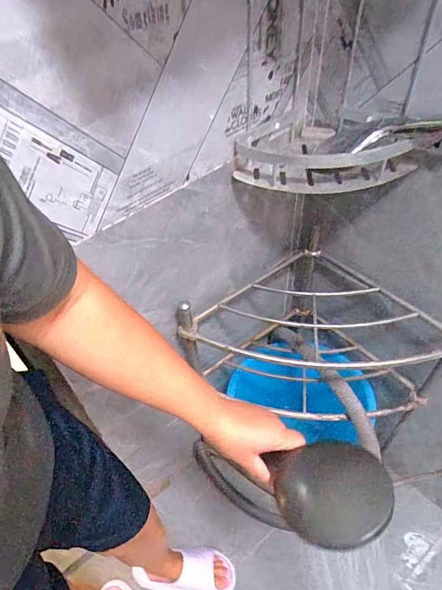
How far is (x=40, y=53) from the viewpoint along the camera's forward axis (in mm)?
439

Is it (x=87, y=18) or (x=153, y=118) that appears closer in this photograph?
(x=87, y=18)

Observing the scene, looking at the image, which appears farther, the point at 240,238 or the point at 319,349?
the point at 319,349

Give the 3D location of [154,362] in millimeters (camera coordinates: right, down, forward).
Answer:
(-72, 74, 398)

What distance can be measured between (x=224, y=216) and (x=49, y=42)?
0.38m

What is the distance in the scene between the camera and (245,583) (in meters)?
0.96

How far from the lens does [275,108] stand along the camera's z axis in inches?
28.72

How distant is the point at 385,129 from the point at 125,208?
0.40 m

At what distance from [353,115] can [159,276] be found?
0.42 m

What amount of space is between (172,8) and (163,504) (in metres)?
1.13

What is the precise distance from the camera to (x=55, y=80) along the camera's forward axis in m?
0.46

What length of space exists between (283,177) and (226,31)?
0.710ft

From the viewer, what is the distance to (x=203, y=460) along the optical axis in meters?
1.11

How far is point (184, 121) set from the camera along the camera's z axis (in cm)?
61.0

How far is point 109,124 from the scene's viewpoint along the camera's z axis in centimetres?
53.0

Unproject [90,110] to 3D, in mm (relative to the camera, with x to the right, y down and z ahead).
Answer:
(-162, -214, 503)

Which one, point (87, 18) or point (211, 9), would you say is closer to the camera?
point (87, 18)

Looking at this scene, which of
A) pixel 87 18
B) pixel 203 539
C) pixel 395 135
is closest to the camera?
pixel 87 18

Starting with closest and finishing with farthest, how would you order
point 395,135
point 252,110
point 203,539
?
point 395,135, point 252,110, point 203,539

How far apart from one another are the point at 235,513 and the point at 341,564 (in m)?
0.31

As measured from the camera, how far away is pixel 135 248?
0.65 meters

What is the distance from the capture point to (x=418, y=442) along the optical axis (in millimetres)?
976

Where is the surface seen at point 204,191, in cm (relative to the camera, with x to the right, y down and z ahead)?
(-3.4, -16.2, 69.3)
